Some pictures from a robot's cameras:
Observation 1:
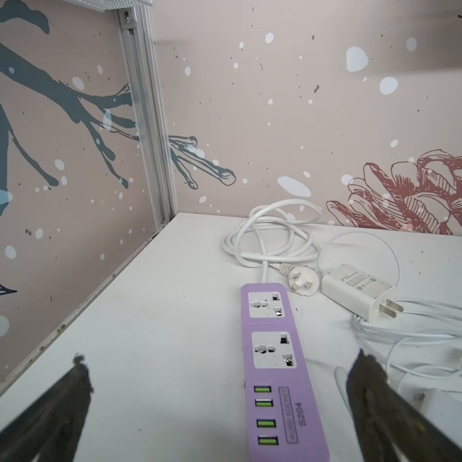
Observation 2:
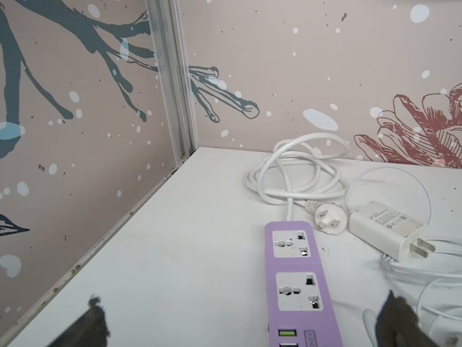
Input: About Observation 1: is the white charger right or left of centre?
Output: right
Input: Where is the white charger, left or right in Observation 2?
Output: right
